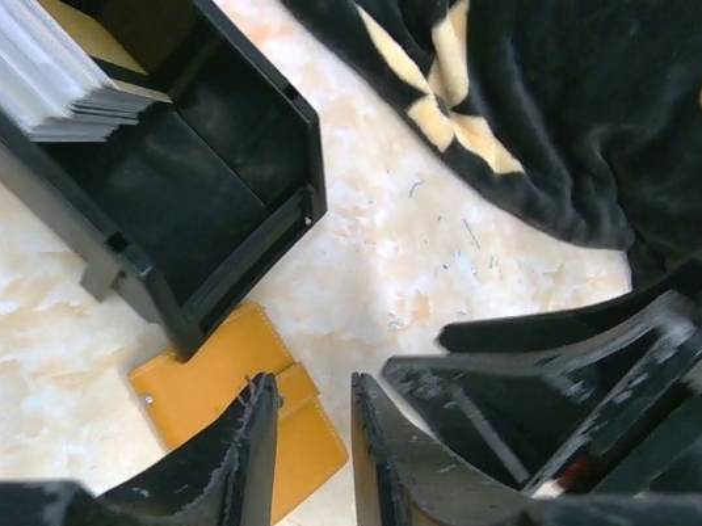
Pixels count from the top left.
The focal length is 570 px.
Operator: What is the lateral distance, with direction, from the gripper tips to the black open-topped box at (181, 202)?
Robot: About 7.3 cm left, I think.
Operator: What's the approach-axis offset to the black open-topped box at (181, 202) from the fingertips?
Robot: 16.9 cm.
